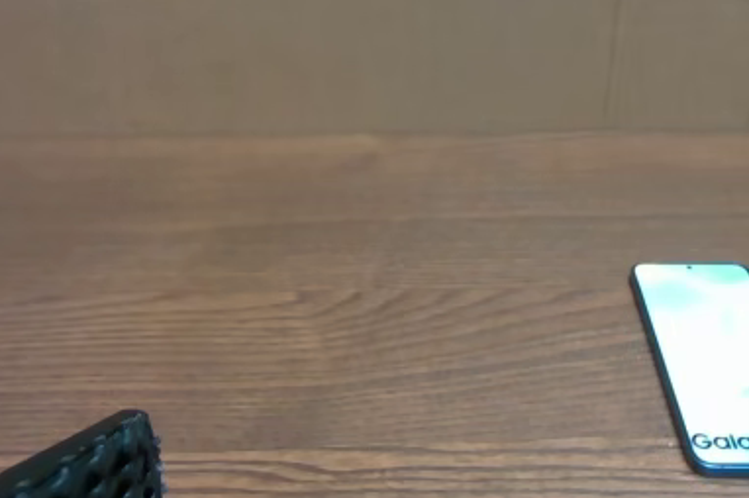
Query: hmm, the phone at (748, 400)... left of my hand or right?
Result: Right.
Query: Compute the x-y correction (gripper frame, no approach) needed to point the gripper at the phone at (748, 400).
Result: Right: 13.8cm and down: 14.6cm.
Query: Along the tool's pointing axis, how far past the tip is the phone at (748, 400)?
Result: ~17.1cm.
